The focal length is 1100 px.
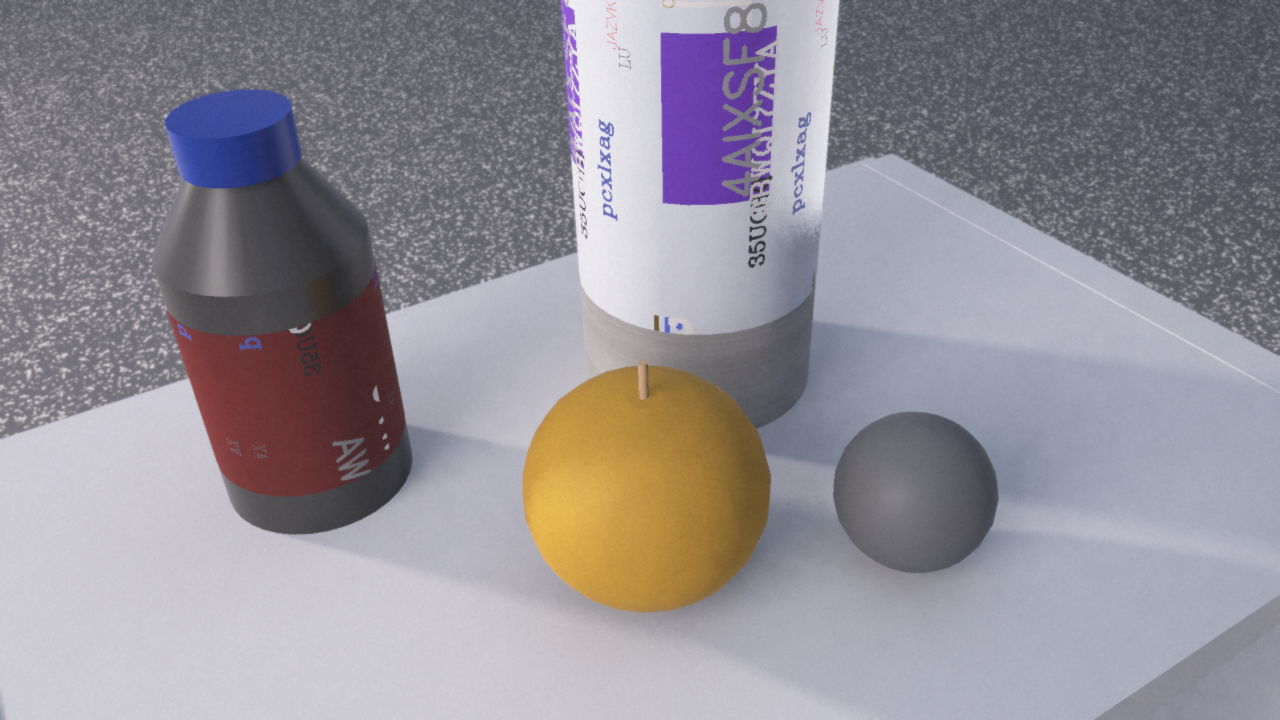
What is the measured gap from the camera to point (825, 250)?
43.9 cm

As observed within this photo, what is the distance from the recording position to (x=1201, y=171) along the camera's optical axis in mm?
1830

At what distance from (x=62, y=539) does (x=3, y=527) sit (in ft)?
0.07

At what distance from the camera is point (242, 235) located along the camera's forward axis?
0.27 m

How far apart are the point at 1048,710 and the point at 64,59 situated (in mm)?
2631

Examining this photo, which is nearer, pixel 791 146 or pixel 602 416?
pixel 602 416

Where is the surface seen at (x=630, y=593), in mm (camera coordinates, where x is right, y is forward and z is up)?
(-2, 264, -56)

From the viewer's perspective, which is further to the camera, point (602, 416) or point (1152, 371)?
point (1152, 371)

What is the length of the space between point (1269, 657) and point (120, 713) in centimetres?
37.7

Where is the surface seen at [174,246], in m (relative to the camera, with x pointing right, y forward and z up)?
(-0.116, 0.273, 0.028)

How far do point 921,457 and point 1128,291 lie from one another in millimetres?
181

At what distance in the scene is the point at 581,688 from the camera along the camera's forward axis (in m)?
0.27

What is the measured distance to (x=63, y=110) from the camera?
2163mm

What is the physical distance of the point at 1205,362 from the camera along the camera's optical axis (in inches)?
14.67

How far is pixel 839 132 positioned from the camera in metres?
1.99

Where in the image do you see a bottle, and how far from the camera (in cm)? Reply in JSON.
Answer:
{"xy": [279, 320], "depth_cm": 27.5}

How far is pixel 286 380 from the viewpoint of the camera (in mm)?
285

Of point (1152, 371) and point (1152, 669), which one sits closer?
point (1152, 669)
